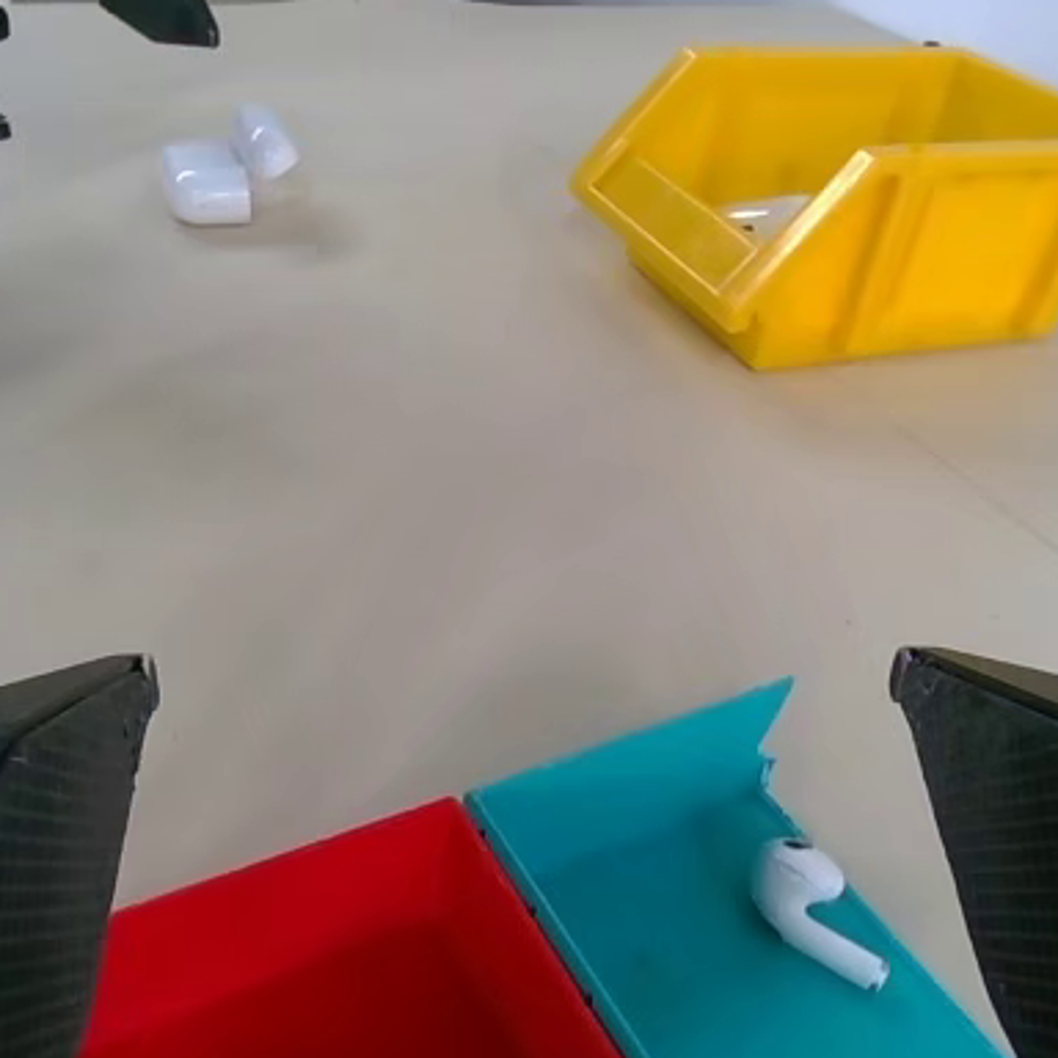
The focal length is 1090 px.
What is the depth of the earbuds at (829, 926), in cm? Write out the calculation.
Actual size ≈ 3.2 cm
Endpoints: (763, 848), (880, 987)
Size in the image = √((880 - 763)² + (987 - 848)²) = 182 px
Depth = focal length × actual size / size in the image = 1090 × 3.2 / 182 = 19.2 cm
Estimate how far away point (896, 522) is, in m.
0.313
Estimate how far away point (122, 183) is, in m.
0.454
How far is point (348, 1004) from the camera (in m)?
0.189
